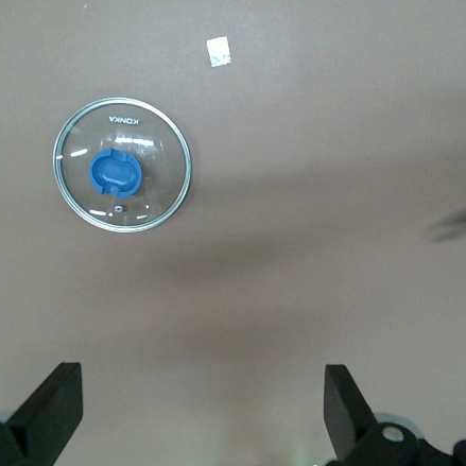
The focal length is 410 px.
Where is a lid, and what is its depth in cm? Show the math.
Position in the image: (122, 166)
Edges: (54, 165), (189, 165)
Apparent size = 189 - 54 = 135 px
Real size ~ 17.1 cm
Depth = focal length * real size / apparent size = 410 * 17.1 / 135 = 51.9 cm
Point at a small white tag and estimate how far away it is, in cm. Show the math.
Position in the image: (220, 52)
Edges: (216, 38), (222, 64)
Apparent size = sqrt((222 - 216)**2 + (64 - 38)**2) = 27 px
Real size ~ 3.1 cm
Depth = focal length * real size / apparent size = 410 * 3.1 / 27 = 47.1 cm
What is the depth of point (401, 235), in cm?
56.9
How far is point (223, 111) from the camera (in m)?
0.516
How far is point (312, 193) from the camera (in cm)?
54.9
